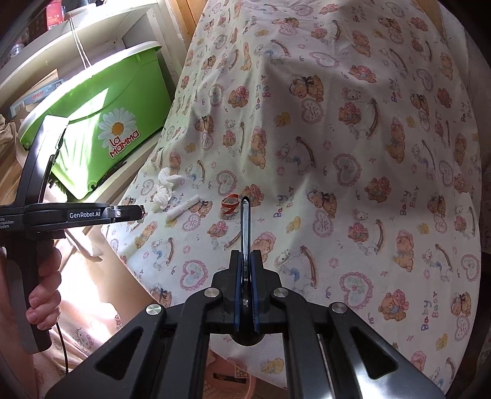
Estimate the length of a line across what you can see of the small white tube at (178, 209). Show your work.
Actual size ≈ 5.6 cm
Edges: (166, 217), (200, 197)
Size in pixels = sqrt((200 - 166)^2 + (217 - 197)^2) = 39 px
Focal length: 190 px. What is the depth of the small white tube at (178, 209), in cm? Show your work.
Depth = focal length * actual size / size in pixels = 190 * 5.6 / 39 = 27.3 cm
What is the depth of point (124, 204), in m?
0.310
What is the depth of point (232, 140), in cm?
24.6
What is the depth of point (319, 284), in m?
0.149
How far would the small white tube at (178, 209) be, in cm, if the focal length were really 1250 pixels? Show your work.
Depth = focal length * actual size / size in pixels = 1250 * 5.6 / 39 = 179.5 cm
